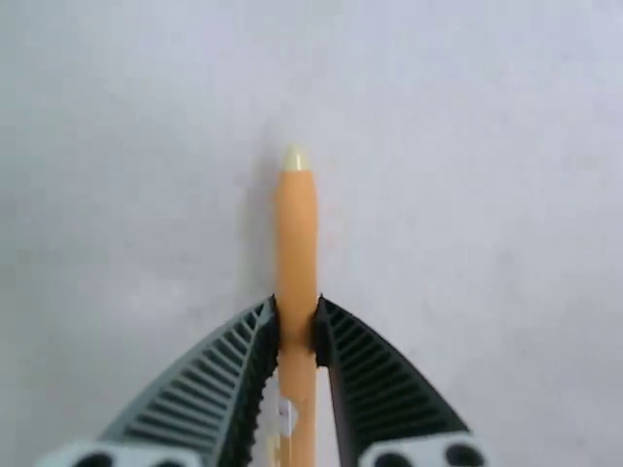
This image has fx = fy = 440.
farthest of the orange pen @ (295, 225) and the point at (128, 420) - The orange pen @ (295, 225)
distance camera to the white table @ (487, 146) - 5.2 inches
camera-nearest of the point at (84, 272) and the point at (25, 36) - The point at (25, 36)
